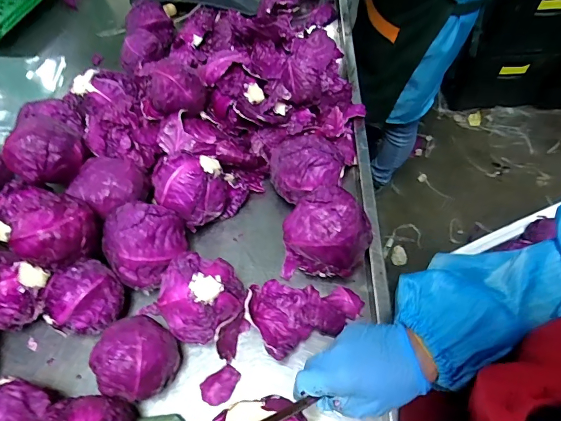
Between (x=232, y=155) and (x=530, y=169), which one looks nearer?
(x=232, y=155)

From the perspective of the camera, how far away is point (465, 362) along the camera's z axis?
0.298m

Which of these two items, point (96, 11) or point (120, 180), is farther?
point (96, 11)

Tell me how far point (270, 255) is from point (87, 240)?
0.882ft

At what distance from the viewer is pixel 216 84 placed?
0.656 metres

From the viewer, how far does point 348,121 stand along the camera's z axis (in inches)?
27.51

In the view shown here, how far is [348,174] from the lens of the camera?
69.8 cm

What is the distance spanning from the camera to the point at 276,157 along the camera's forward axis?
0.599 meters

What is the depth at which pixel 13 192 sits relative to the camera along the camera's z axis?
538mm

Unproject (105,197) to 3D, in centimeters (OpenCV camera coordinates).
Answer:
(-26.0, -1.9, 55.4)

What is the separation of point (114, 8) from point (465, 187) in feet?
4.787

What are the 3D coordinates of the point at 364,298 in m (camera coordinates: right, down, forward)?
(0.126, 0.133, 0.559)

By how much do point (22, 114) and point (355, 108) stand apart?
0.564m

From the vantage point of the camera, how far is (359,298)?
555 millimetres

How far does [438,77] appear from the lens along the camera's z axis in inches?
40.14

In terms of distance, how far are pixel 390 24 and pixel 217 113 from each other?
19.34 inches

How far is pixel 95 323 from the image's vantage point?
1.632 ft

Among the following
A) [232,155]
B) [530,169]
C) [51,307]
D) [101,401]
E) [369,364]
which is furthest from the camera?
[530,169]

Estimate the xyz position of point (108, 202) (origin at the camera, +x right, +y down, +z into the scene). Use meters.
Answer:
(-0.258, -0.011, 0.556)

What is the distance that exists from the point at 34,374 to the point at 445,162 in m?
1.639

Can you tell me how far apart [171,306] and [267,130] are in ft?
1.141

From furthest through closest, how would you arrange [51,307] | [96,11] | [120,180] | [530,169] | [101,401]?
[530,169]
[96,11]
[120,180]
[51,307]
[101,401]

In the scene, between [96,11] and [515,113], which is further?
[515,113]
